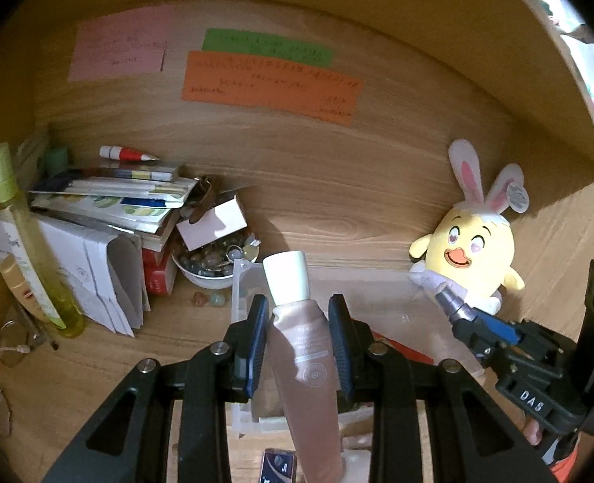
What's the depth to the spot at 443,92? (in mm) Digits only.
254

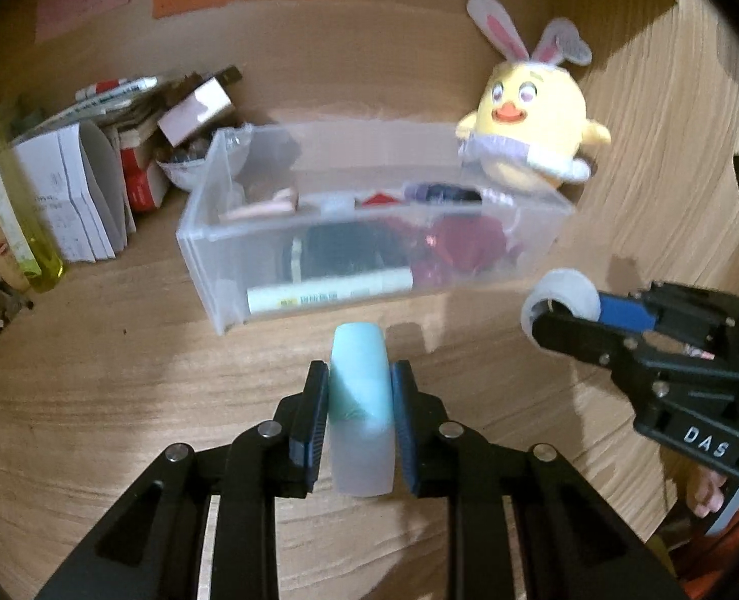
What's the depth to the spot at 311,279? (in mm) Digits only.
178

